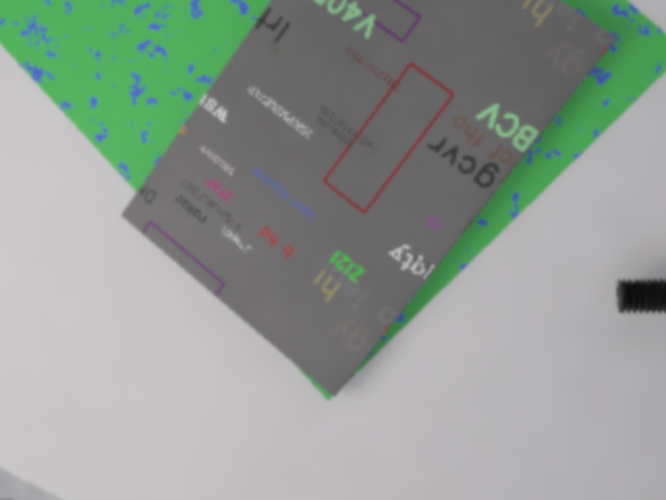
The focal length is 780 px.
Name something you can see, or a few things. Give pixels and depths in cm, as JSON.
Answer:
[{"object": "book", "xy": [362, 127], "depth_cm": 37.8}]

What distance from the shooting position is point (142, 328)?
1.383ft

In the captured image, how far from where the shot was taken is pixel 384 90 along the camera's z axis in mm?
375

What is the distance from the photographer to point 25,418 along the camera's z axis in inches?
17.35

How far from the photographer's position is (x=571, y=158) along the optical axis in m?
0.36

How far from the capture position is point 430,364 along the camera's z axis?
385 millimetres

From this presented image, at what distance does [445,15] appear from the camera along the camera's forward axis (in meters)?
0.37

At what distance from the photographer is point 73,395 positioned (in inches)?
17.05

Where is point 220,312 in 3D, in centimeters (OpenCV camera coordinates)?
(-5.9, 3.3, 41.0)

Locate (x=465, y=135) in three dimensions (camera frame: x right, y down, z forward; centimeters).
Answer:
(6.3, -5.4, 36.7)

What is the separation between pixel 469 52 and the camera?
364 mm

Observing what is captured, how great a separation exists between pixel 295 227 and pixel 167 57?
0.12 metres

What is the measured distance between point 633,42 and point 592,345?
14.1 cm
